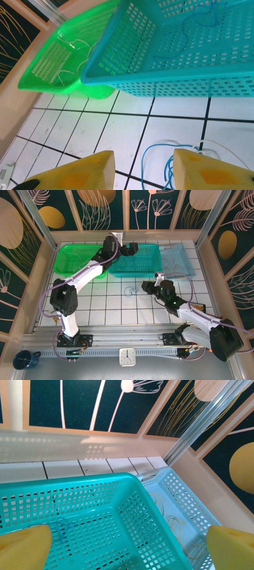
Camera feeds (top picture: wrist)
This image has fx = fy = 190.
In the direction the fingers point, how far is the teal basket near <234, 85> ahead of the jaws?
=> 11.8cm or so.
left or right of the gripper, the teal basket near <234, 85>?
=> Easy: right.
